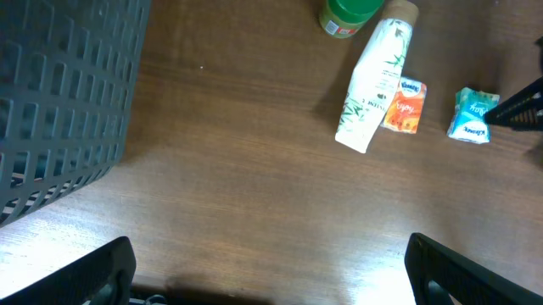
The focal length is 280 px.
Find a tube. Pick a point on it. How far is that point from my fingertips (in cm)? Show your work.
Where the fingertips would meet: pixel (270, 250), depth ≈ 9.5 cm
Tube: pixel (379, 66), depth ≈ 38.6 cm
Forward = object depth - fingertip depth = 38.6 - 9.5 = 29.1 cm
Right of the fingertips ≈ 15.1 cm
Down from the fingertips ≈ -15.6 cm
Total distance = sqrt(forward^2 + right^2 + down^2) = sqrt(29.1^2 + 15.1^2 + (-15.6)^2) = 36.3 cm
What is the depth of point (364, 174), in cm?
42.8
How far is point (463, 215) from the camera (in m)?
0.438
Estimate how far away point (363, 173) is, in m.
0.428
